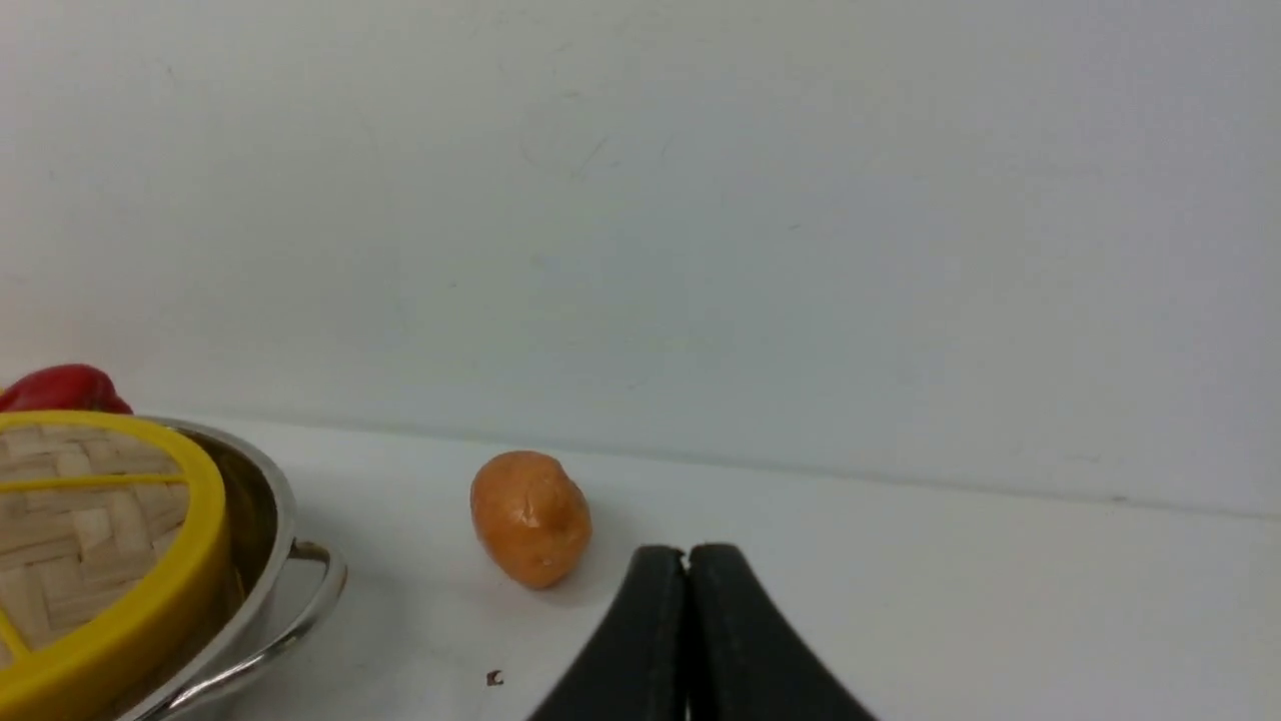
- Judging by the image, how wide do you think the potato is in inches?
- About 2.3 inches.
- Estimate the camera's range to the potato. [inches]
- About 18.4 inches.
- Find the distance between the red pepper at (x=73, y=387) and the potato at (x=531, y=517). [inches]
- About 11.8 inches.
